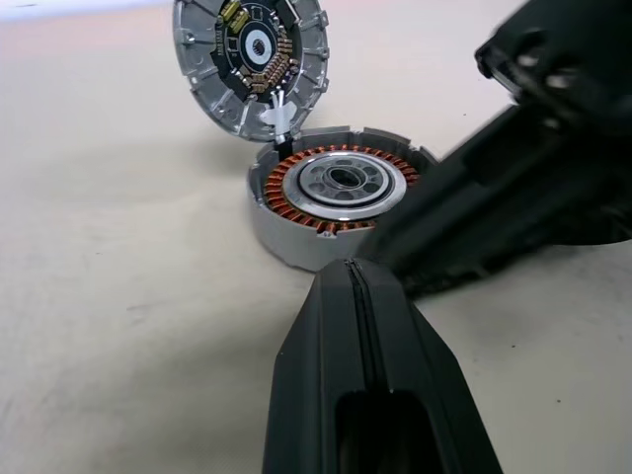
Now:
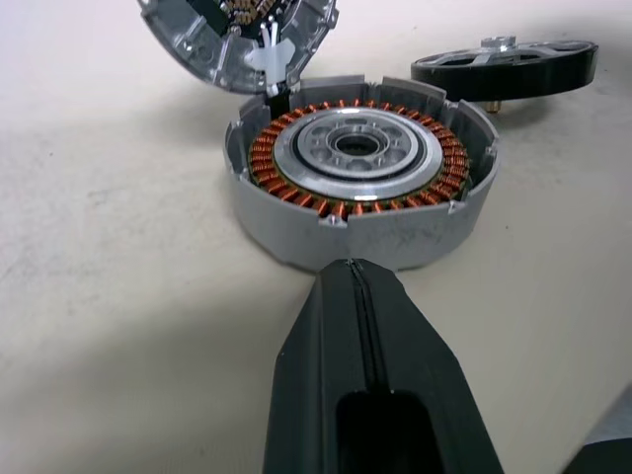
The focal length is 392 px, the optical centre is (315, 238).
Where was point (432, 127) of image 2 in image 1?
[400, 166]
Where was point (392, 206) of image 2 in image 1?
[368, 224]
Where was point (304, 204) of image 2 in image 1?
[306, 224]
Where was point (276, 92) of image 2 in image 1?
[282, 140]
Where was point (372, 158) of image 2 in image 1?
[354, 190]
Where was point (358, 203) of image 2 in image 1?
[344, 223]
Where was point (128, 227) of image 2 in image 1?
[171, 243]
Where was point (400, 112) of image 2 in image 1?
[376, 154]
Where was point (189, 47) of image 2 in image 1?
[221, 111]
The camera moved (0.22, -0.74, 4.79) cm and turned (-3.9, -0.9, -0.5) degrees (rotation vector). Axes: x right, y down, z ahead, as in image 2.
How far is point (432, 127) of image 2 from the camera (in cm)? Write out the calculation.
In image 1: (400, 166)
Lens distortion: small
Corrected for the turn = (400, 166) rotated by (3.9, 0.9, 0.5) degrees = (409, 139)
Shift in x = 409 - 432 = -23 px
Pixels from centre = 409 - 315 = 94 px
Depth = (focal length · move right - pixels from centre · move ahead) / shift = (392 · 0.22 - 94 · 4.79) / (-23) = (86.24 - 450.26) / (-23) = -364.02 / (-23) = 15.8 cm
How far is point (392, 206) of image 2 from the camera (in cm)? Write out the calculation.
In image 1: (368, 224)
Lens distortion: small
Corrected for the turn = (368, 224) rotated by (3.9, 0.9, 0.5) degrees = (375, 198)
Shift in x = 375 - 392 = -17 px
Pixels from centre = 375 - 315 = 60 px
Depth = (focal length · move right - pixels from centre · move ahead) / shift = (392 · 0.22 - 60 · 4.79) / (-17) = (86.24 - 287.4) / (-17) = -201.16 / (-17) = 11.8 cm
